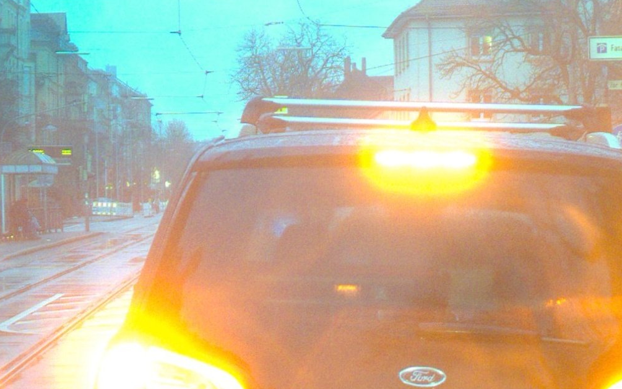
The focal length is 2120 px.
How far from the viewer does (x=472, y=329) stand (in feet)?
17.1

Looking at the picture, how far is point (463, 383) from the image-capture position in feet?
16.9

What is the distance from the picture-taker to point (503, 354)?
16.9 feet

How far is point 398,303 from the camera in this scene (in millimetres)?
5162

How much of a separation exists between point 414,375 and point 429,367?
0.04 meters

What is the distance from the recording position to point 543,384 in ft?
16.9

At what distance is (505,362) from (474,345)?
86 mm

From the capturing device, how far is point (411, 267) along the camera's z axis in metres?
5.13

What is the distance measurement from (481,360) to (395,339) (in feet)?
0.71

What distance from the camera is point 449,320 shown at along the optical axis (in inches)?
204

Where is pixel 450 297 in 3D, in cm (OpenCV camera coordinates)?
(34, 25, 520)

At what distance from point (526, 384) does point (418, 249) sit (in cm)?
43

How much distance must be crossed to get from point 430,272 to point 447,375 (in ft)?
0.83

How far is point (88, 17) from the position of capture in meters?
47.5

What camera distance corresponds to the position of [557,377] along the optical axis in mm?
5156

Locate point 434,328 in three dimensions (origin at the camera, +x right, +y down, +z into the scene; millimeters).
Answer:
(303, 326, 5193)

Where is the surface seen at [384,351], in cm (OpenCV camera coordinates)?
(18, 38, 519)

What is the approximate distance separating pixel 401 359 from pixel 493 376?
229mm
